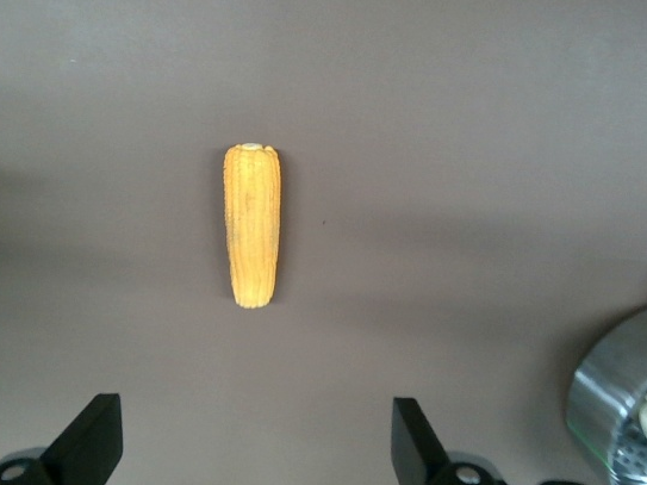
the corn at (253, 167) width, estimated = 1.9 in
